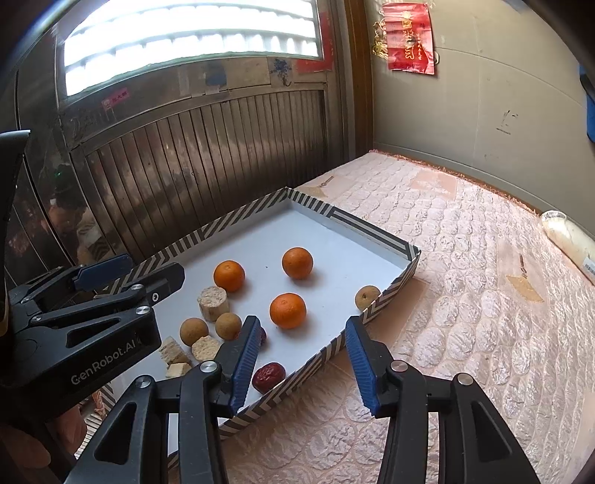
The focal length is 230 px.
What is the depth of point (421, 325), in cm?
18.7
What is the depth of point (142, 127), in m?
0.248
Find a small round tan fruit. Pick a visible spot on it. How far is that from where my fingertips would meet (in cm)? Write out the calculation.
Where the fingertips would meet: pixel (300, 327), depth ≈ 12.9 cm
Small round tan fruit: pixel (366, 295), depth ≈ 19.2 cm
Ahead = object depth - fingertip depth = 19.2 - 12.9 = 6.3 cm
Right of the fingertips ≈ 5.8 cm
Down from the fingertips ≈ -1.0 cm
Distance = √(ahead² + right² + down²) = √(6.3² + 5.8² + (-1.0)²) = 8.6 cm
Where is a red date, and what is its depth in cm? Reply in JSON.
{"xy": [271, 373], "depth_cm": 15.3}
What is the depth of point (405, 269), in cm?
19.2
